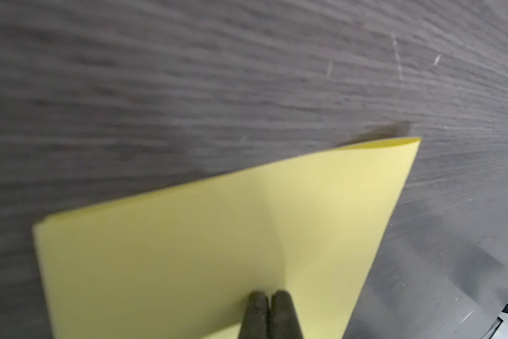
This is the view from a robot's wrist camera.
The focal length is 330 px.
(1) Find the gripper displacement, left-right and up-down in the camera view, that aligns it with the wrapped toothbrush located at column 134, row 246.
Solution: wrapped toothbrush not found
